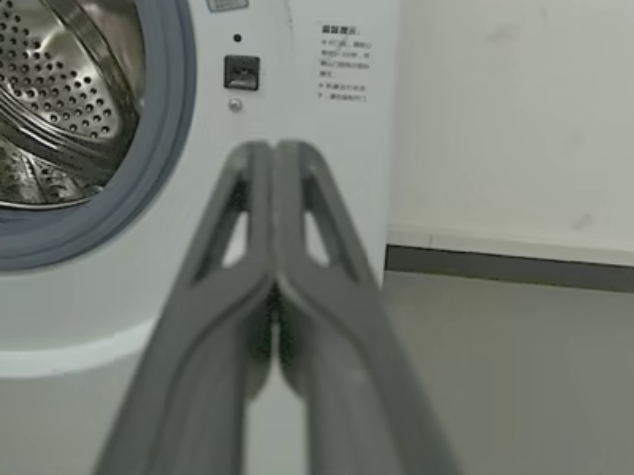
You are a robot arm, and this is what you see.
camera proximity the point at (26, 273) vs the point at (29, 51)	point at (26, 273)
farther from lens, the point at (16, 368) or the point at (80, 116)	point at (80, 116)
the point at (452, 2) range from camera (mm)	1012
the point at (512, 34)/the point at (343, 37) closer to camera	point at (343, 37)
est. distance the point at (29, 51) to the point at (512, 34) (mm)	614
